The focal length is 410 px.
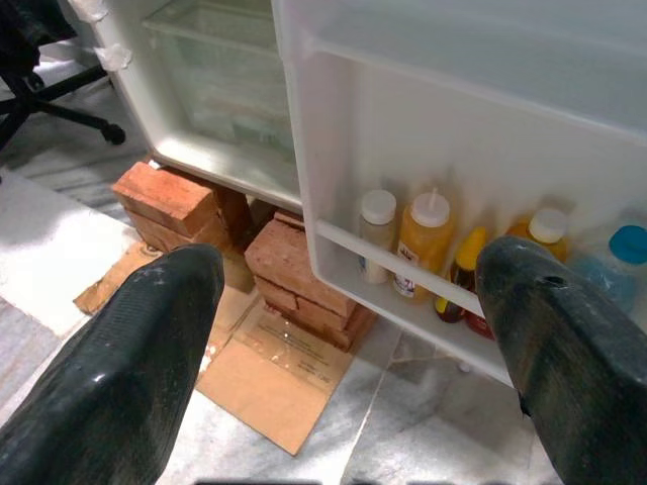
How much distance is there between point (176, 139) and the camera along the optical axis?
81.3 centimetres

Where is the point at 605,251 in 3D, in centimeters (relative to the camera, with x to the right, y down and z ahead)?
(23.5, 0.7, 34.4)

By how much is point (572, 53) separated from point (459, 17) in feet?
0.252

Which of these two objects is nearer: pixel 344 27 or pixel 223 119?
pixel 344 27

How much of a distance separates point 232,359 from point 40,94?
1047mm

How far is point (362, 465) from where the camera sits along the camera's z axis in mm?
676

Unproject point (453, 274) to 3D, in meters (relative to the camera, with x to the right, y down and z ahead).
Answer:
(0.140, 0.035, 0.452)

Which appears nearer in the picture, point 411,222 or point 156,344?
point 156,344

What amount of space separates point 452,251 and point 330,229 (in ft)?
0.459

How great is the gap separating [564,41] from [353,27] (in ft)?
0.458

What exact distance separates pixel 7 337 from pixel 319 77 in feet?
2.948

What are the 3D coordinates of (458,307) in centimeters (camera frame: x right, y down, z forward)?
(15.4, 7.6, 47.7)

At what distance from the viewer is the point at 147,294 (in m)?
0.068

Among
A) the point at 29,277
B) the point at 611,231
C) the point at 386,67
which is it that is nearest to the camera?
the point at 386,67

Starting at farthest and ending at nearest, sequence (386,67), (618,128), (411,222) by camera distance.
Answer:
(411,222) → (386,67) → (618,128)

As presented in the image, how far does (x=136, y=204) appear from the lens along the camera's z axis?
0.821m

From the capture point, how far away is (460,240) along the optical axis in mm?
454

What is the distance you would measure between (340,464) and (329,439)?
4.3 centimetres

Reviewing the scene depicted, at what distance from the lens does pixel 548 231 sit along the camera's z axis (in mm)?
355

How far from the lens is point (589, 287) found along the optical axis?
0.233 ft

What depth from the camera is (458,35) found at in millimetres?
277

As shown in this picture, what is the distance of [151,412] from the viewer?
6.3 cm

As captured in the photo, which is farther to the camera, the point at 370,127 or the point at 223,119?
the point at 223,119
